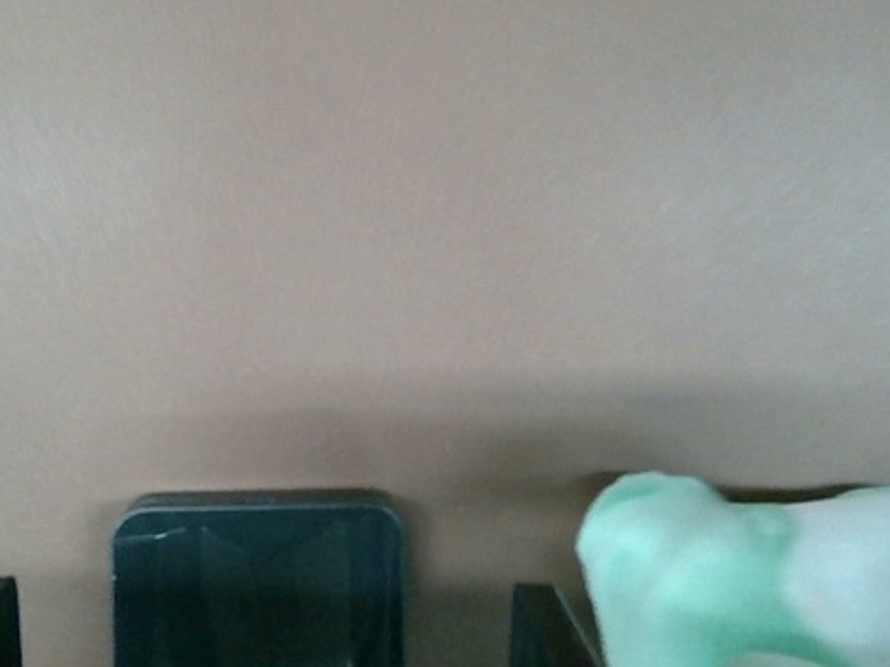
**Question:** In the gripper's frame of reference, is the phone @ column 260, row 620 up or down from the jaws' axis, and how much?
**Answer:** Down 0.024 m.

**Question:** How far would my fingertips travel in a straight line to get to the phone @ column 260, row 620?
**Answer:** 0.046 m.

